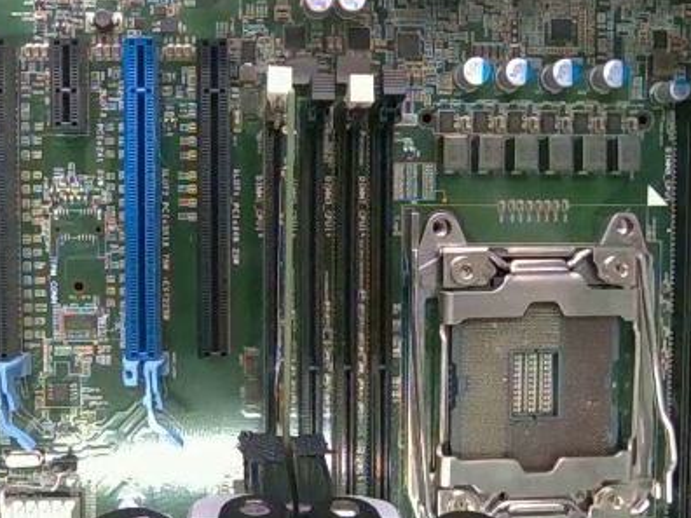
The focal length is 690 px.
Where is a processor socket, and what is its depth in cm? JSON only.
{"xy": [531, 377], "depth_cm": 20.6}
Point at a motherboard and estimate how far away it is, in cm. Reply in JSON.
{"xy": [143, 194], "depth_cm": 19.6}
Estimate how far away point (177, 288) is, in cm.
20.4
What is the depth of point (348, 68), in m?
0.198
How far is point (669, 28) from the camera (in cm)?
20.7
